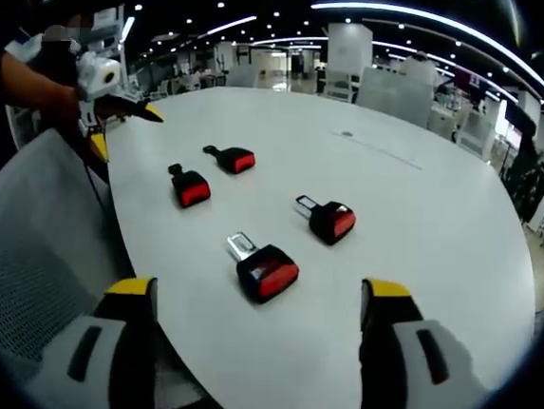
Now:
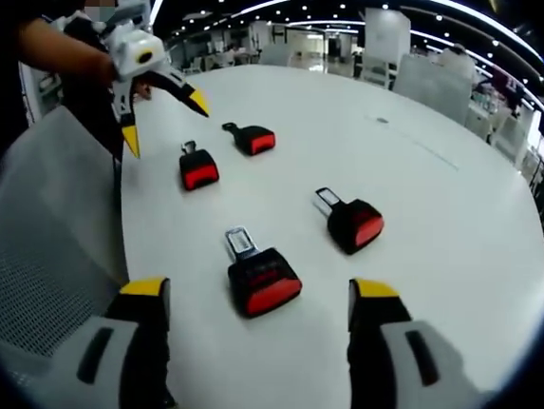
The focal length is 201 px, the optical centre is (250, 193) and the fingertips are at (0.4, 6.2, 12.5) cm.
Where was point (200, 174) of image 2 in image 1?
[195, 192]
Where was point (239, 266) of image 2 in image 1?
[246, 262]
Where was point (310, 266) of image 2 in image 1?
[300, 256]
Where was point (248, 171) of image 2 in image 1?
[234, 188]
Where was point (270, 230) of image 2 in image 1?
[261, 233]
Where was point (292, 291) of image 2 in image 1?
[291, 277]
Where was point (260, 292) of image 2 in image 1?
[266, 280]
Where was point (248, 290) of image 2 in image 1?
[257, 278]
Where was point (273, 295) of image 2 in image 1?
[277, 282]
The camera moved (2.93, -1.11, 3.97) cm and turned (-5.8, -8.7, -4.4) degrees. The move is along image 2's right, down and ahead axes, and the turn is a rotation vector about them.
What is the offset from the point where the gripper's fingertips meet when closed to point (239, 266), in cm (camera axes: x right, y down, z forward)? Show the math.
Same point in image 1: (246, 262)
Lens distortion: small
Without the rotation = (246, 262) rotated by (5.8, 8.7, 4.4) degrees = (272, 241)
Shift in x = 272 − 239 = 33 px
Pixels from centre = 272 − 250 = 22 px
Depth = (focal length × move right − pixels from centre × move ahead) / shift = (201 × 2.93 − 22 × 3.97) / 33 = (588.93 − 87.34) / 33 = 501.59 / 33 = 15.2 cm
Right of the camera ≈ -0.8 cm
Down from the camera ≈ 5.8 cm
Offset = (right, down, depth) − fingertips = (-0.8, 5.8, 15.2) − (0.4, 6.2, 12.5) = (-1.2, -0.4, 2.7) cm
Would closing now pinch that exact spot? no
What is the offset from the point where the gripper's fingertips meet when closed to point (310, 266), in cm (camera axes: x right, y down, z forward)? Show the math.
Same point in image 1: (300, 256)
Lens distortion: small
Without the rotation = (300, 256) rotated by (5.8, 8.7, 4.4) degrees = (328, 242)
Shift in y = 242 − 266 = -24 px
Pixels from centre = 242 − 193 = 49 px
Depth = (focal length × move down − pixels from centre × move ahead) / shift = (201 × (-1.11) − 49 × 3.97) / (-24) = (-223.11 − 194.53) / (-24) = -417.64 / (-24) = 17.4 cm
Right of the camera ≈ 5.7 cm
Down from the camera ≈ 6.9 cm
Offset = (right, down, depth) − fingertips = (5.7, 6.9, 17.4) − (0.4, 6.2, 12.5) = (5.3, 0.7, 4.9) cm
Would closing now pinch that exact spot? no
